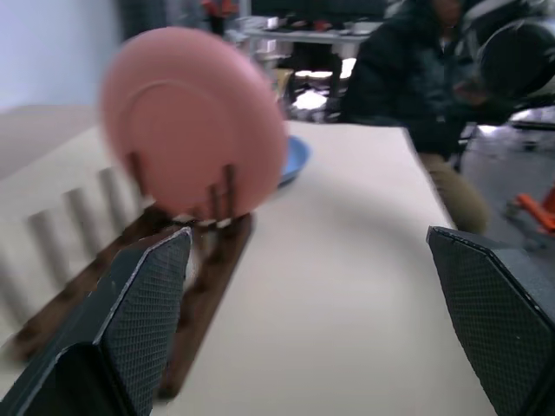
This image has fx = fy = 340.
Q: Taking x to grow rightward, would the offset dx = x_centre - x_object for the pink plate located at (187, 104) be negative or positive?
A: positive
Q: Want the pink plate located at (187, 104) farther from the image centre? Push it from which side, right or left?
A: right
